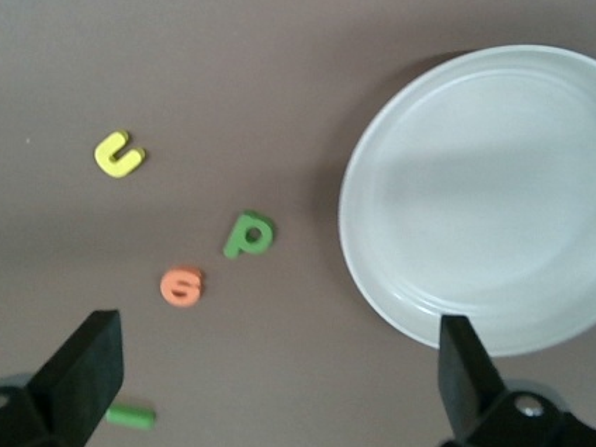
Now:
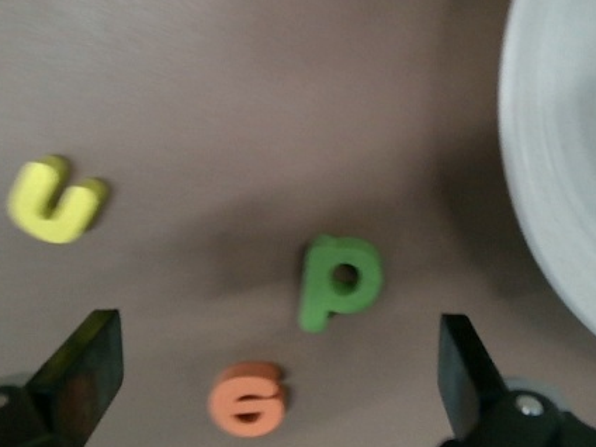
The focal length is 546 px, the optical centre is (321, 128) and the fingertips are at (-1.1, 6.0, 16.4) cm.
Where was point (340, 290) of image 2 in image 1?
[249, 240]
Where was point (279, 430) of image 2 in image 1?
[194, 306]
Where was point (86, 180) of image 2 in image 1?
[137, 147]
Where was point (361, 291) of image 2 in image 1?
[260, 243]
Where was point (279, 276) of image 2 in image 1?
[220, 224]
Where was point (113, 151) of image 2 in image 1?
[156, 137]
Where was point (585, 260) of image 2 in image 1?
[364, 255]
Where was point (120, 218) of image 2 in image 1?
[148, 171]
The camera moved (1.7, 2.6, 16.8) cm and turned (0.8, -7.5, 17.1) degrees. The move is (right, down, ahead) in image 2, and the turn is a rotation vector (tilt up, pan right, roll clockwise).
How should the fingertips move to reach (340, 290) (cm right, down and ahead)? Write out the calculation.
Same point in image 1: (249, 240)
Lens distortion: small
Corrected for the turn = (249, 240) rotated by (-0.8, 7.5, -17.1) degrees = (357, 253)
Shift in y = 253 - 290 = -37 px
Pixels from centre = 253 - 128 = 125 px
Depth = (focal length * move down - pixels from centre * move ahead) / shift = (546 * 2.6 - 125 * 16.8) / (-37) = (1419.6 - 2100) / (-37) = -680.4 / (-37) = 18.4 cm
Right of the camera = (x - centre x) * depth / focal length = (340 - 321) * 18.4 / 546 = 0.6 cm
Down from the camera = (y - centre y) * depth / focal length = (290 - 128) * 18.4 / 546 = 5.5 cm
Offset = (right, down, depth) - fingertips = (0.6, 5.5, 18.4) - (-1.1, 6.0, 16.4) = (1.7, -0.5, 2.0) cm
Is that point where the fingertips would close? no
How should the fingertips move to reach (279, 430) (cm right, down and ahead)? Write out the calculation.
Same point in image 1: (194, 306)
Lens distortion: small
Corrected for the turn = (194, 306) rotated by (-0.8, 7.5, -17.1) degrees = (324, 330)
Shift in y = 330 - 430 = -100 px
Pixels from centre = 330 - 128 = 202 px
Depth = (focal length * move down - pixels from centre * move ahead) / shift = (546 * 2.6 - 202 * 16.8) / (-100) = (1419.6 - 3393.6) / (-100) = -1974 / (-100) = 19.7 cm
Right of the camera = (x - centre x) * depth / focal length = (279 - 321) * 19.7 / 546 = -1.5 cm
Down from the camera = (y - centre y) * depth / focal length = (430 - 128) * 19.7 / 546 = 10.9 cm
Offset = (right, down, depth) - fingertips = (-1.5, 10.9, 19.7) - (-1.1, 6.0, 16.4) = (-0.4, 4.9, 3.3) cm
Is that point where the fingertips would close? no
